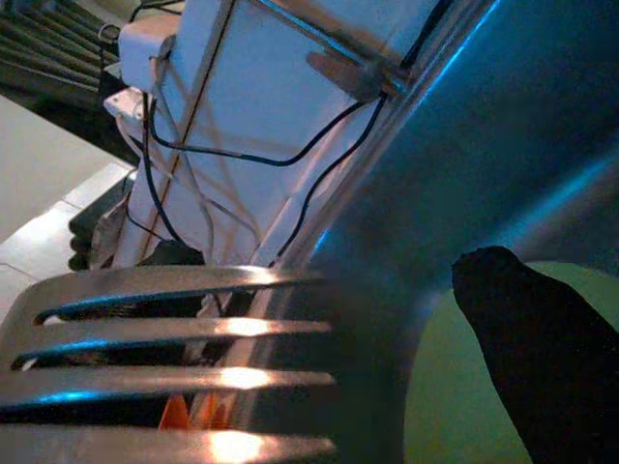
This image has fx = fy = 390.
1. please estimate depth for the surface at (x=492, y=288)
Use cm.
8.7 centimetres
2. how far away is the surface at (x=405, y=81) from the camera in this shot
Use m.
0.349 metres
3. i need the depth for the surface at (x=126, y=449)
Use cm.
9.1 centimetres
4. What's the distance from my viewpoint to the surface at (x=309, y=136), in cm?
45.9 centimetres
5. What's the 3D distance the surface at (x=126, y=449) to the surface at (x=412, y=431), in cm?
31.3 centimetres
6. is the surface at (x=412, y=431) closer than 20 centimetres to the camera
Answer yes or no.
no
